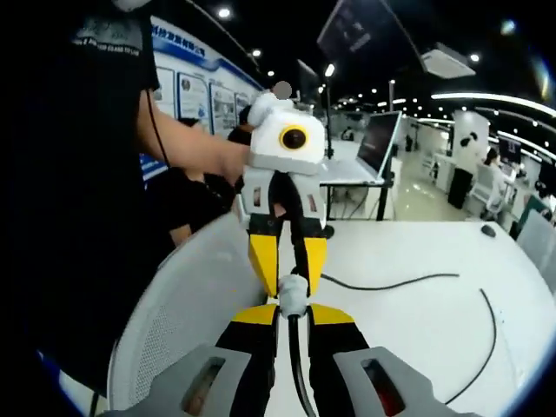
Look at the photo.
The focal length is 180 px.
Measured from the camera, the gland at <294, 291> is 11.5 centimeters away.
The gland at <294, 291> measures 1.9 centimeters across.
